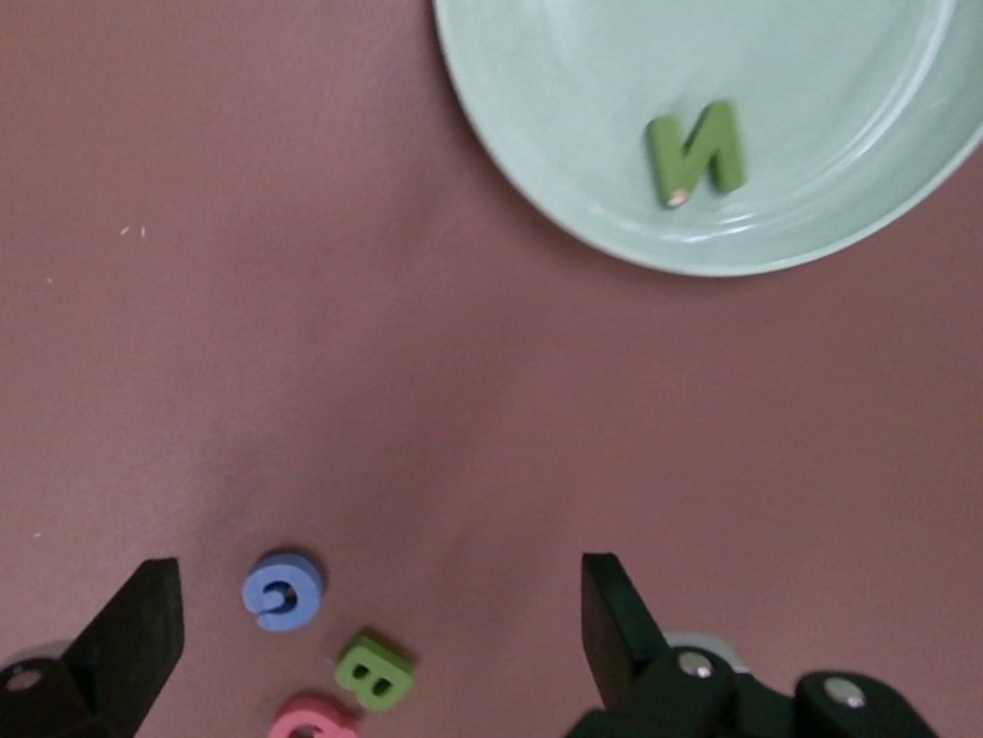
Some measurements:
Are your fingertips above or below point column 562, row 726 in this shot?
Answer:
above
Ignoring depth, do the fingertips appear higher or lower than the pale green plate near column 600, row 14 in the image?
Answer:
lower
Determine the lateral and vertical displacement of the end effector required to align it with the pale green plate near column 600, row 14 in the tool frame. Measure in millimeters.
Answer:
right by 72 mm; up by 156 mm
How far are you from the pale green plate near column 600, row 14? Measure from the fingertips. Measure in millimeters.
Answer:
approx 193 mm
